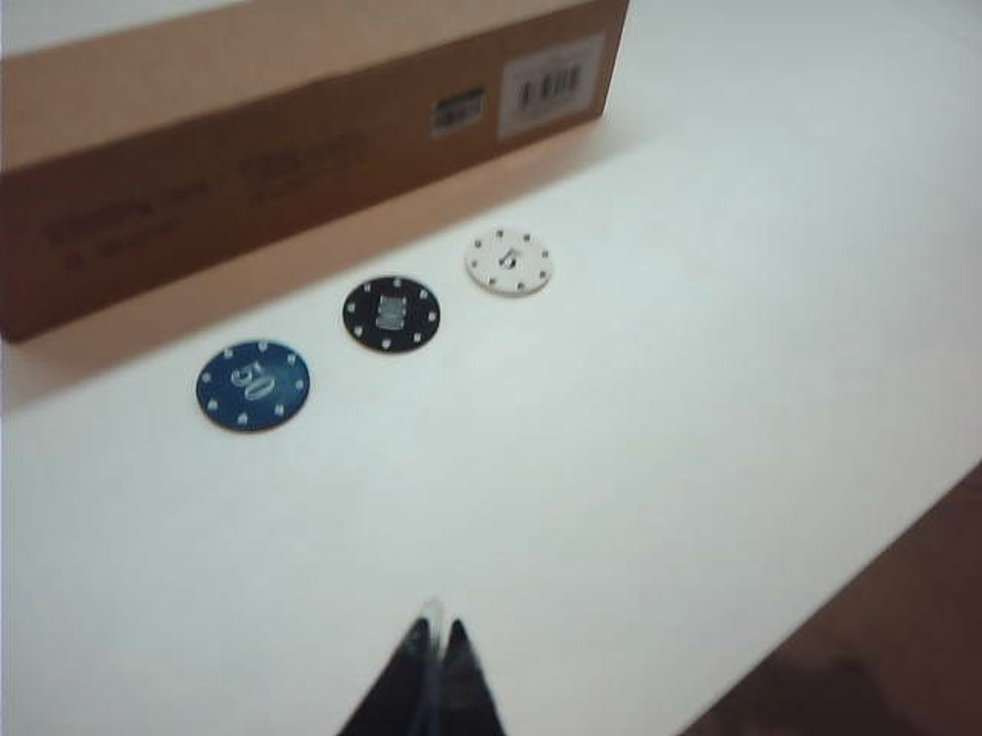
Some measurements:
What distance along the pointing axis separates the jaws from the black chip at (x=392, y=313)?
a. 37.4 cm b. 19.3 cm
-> b. 19.3 cm
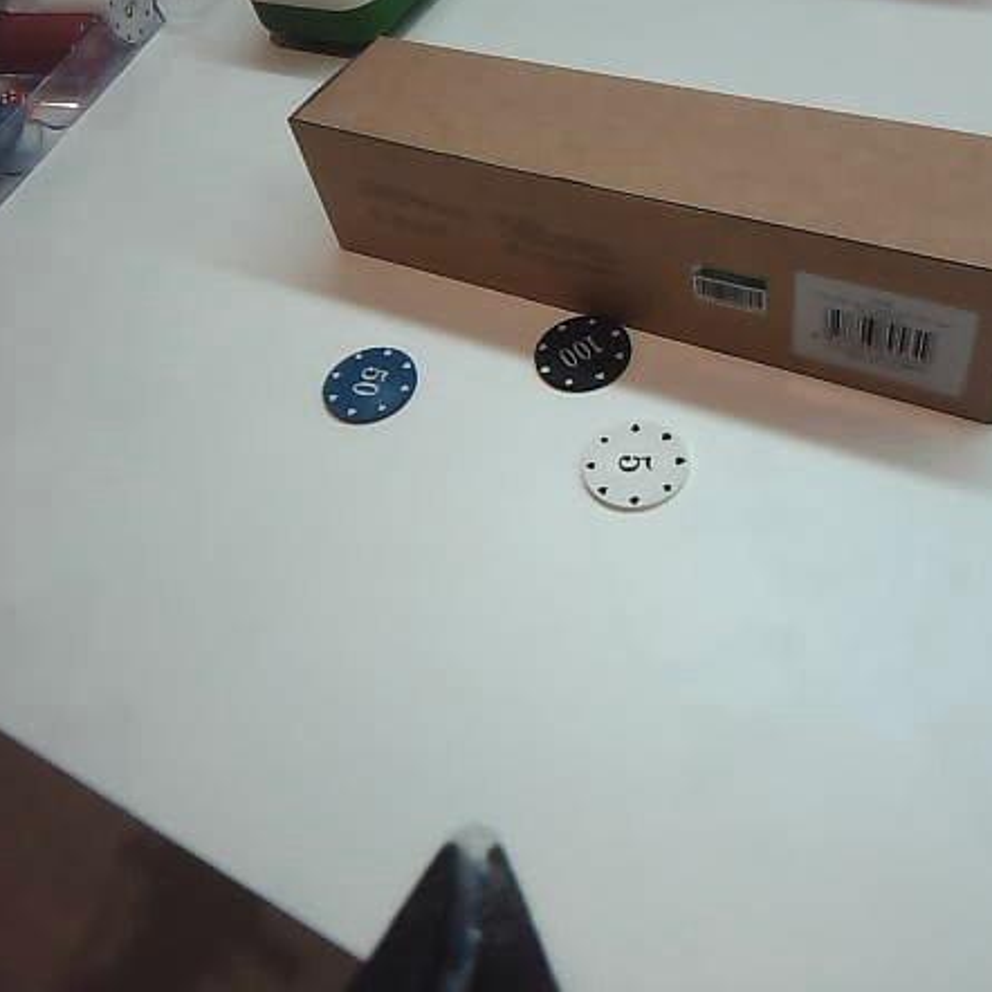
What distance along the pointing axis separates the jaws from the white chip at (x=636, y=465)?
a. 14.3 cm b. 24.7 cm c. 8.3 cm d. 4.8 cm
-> b. 24.7 cm
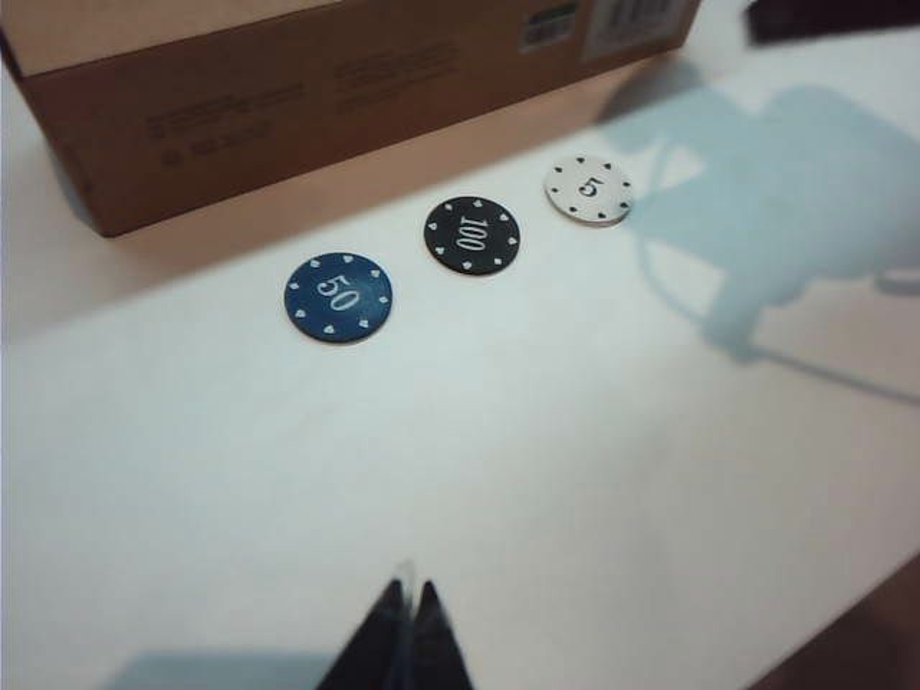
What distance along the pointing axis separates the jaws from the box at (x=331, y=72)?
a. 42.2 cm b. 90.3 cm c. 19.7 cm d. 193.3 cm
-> c. 19.7 cm
